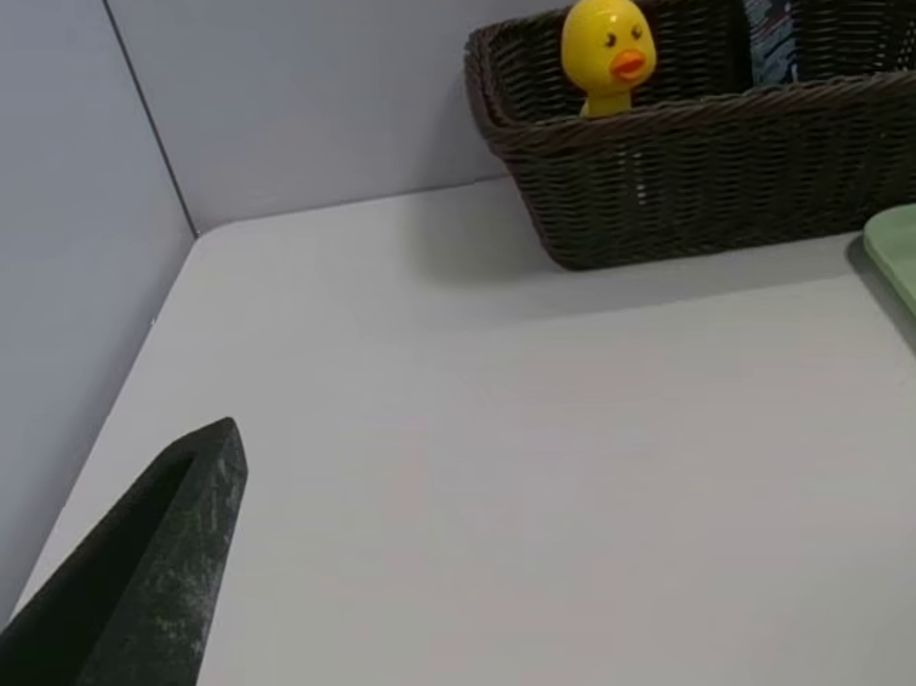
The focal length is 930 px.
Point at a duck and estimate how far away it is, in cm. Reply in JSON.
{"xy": [606, 42], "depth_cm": 52.3}
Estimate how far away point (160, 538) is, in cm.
9.6
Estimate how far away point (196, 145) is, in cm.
65.4
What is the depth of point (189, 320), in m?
0.576
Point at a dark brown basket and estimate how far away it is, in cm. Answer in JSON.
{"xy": [732, 167], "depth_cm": 49.2}
